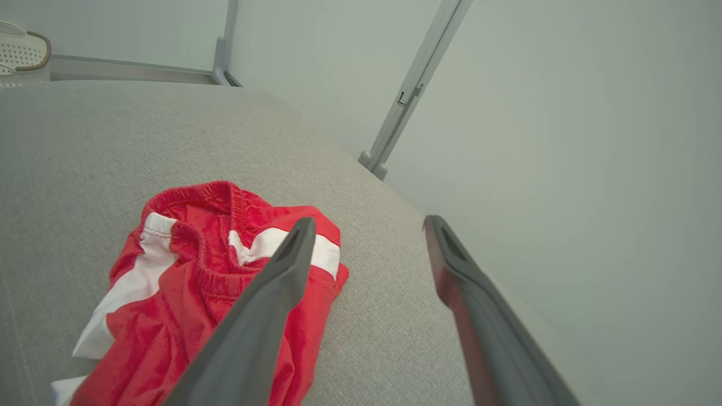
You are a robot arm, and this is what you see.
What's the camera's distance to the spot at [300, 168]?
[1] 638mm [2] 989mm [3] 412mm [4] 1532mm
3

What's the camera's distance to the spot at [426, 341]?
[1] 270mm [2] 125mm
1

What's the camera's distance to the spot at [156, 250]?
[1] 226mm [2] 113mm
1

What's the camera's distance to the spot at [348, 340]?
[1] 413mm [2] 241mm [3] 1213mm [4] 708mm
2

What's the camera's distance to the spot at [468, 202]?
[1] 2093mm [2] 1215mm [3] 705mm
3

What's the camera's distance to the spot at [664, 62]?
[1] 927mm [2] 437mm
2

